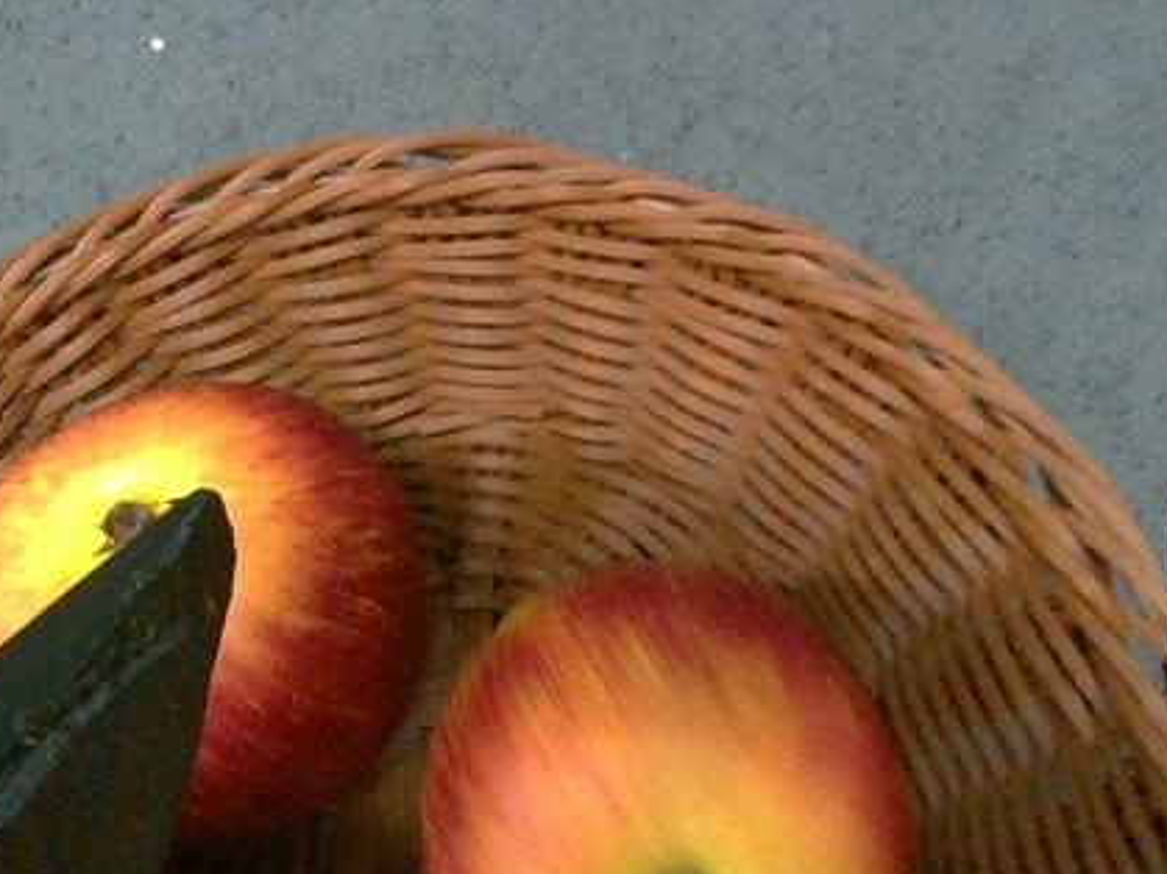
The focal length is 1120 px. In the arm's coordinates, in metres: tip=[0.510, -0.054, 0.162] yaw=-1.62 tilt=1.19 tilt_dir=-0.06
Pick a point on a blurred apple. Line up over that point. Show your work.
Blurred apple: pixel (664, 758)
Spot straight below the gripper: (627, 688)
Gap right in the image: about 0.004 m
Gap up in the image: about -0.009 m
Image right, in the arm's axes = (cos(yaw), sin(yaw)) = (cos(-1.62), sin(-1.62)) = (-0.049, -0.999)
Image up, in the arm's axes = (-sin(yaw), cos(yaw)) = (0.999, -0.049)
Move = gap right * image right + gap up * image up = 0.004 * (-0.049, -0.999) + (-0.009) * (0.999, -0.049) = (-0.009, -0.004) m
Target = tip + move = (0.510, -0.054) + (-0.009, -0.004) = (0.501, -0.058) m
Length of the move = sqrt((-0.009)^2 + (-0.004)^2) = 0.010 m
Lined up before the move (within 0.02 m)? 0.010 < 0.02, so yes
